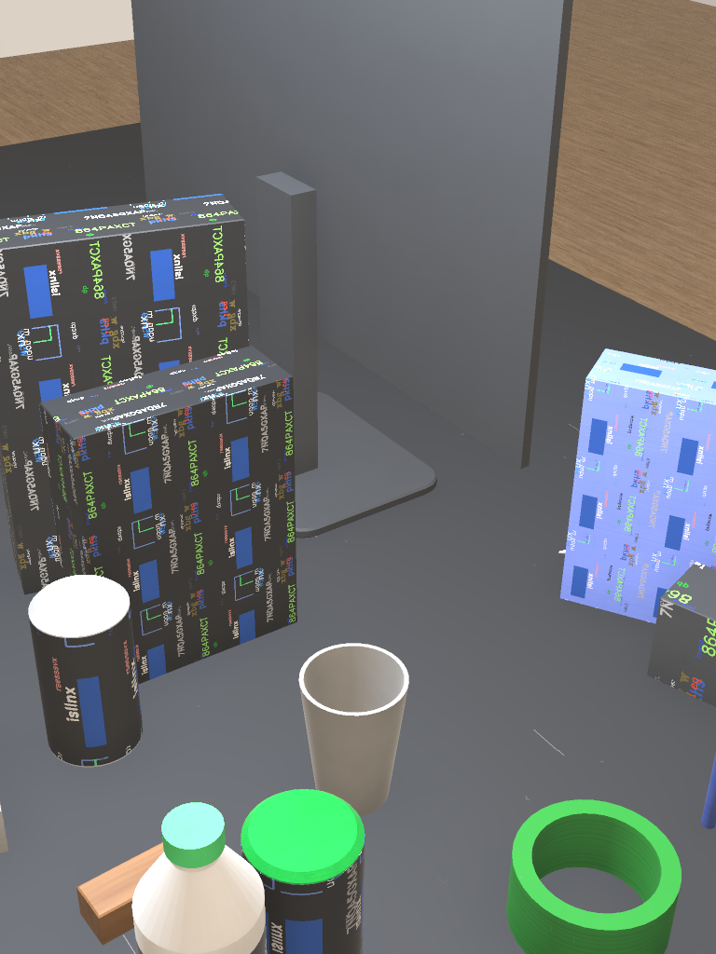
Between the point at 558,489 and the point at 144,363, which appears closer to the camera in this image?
the point at 144,363

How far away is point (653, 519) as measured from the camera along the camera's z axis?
3.255 feet

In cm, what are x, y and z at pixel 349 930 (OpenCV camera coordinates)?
(-0.5, 24.5, 70.1)

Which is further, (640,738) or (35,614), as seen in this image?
(640,738)

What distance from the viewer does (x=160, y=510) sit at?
2.973 ft

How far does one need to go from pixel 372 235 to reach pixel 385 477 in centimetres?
26.0

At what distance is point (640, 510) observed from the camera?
99.3 cm

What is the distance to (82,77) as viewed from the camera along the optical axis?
480.7 cm

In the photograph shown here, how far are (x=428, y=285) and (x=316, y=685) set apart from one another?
0.322 m

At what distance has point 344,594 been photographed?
1067 mm

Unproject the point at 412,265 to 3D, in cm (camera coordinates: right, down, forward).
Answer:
(4.2, -16.3, 99.5)

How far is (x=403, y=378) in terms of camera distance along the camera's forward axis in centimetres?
105.4

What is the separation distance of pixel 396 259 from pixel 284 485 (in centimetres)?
20.1

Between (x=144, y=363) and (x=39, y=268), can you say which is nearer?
(x=39, y=268)

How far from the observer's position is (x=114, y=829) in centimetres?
84.9

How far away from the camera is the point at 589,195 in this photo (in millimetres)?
3791

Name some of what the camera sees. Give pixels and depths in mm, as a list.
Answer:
- box (182, 501): 913 mm

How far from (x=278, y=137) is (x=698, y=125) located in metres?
3.622
